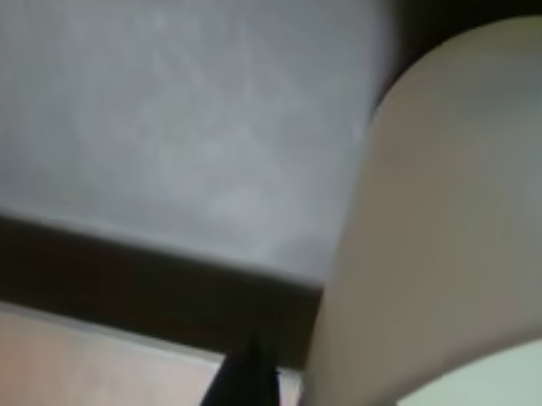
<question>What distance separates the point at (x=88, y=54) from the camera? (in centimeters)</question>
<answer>About 14.2 centimeters from the camera.</answer>
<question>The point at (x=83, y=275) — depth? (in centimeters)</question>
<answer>17.1 centimeters from the camera.</answer>
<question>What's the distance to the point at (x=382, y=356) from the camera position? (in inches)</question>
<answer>It's roughly 2.8 inches from the lens.</answer>
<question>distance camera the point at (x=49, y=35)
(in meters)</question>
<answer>The depth is 0.140 meters.</answer>
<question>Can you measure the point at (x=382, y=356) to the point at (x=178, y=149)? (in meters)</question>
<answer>They're about 0.087 meters apart.</answer>
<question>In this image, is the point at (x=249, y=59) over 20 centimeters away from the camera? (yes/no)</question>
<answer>No.</answer>
